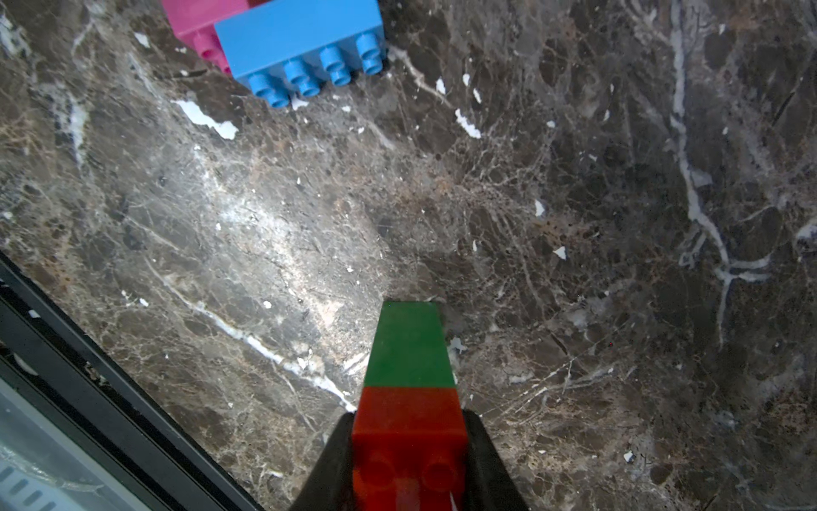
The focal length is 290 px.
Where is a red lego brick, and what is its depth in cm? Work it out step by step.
Location: (409, 435)
Edges: (352, 448), (466, 448)
Span in the image = 466 - 352 = 114 px
True span ≈ 3.1 cm
Distance from the camera = focal length · true span / span in the image = 290 · 3.1 / 114 = 7.9 cm
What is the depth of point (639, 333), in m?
0.178
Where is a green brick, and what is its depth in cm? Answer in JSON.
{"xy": [409, 354], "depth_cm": 11.6}
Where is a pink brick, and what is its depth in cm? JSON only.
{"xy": [188, 22], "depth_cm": 11.1}
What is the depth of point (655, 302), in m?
0.174
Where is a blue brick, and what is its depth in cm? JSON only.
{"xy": [293, 45], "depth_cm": 11.3}
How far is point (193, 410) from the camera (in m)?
0.182
